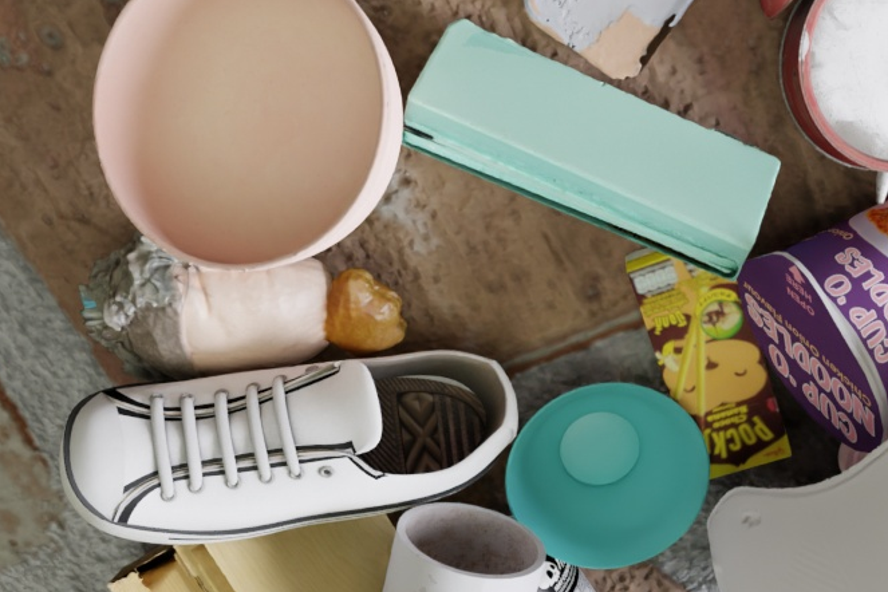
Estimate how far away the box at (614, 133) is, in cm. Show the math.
Opposite edges: (419, 75), (762, 226)
Real size parallel to the image plane: about 19.6 cm
Apparent size = sqrt((762 - 419)^2 + (226 - 75)^2) = 375 px
Focal length: about 1230 px
Distance from the camera = focal length * real size / apparent size = 1230 * 19.6 / 375 = 64.3 cm
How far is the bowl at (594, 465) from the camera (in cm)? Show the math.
Opposite edges: (504, 475), (709, 475)
Real size parallel to the image plane: about 12.4 cm
Apparent size = 709 - 504 = 205 px
Distance from the camera = focal length * real size / apparent size = 1230 * 12.4 / 205 = 74.4 cm
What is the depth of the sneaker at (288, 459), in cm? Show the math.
Opposite edges: (61, 473), (519, 418)
Real size parallel to the image plane: about 24.5 cm
Apparent size = sqrt((519 - 61)^2 + (473 - 418)^2) = 461 px
Distance from the camera = focal length * real size / apparent size = 1230 * 24.5 / 461 = 65.4 cm
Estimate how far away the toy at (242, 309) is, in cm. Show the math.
Opposite edges: (79, 297), (403, 340)
Real size parallel to the image plane: about 18.0 cm
Apparent size = sqrt((403 - 79)^2 + (340 - 297)^2) = 327 px
Distance from the camera = focal length * real size / apparent size = 1230 * 18.0 / 327 = 67.7 cm
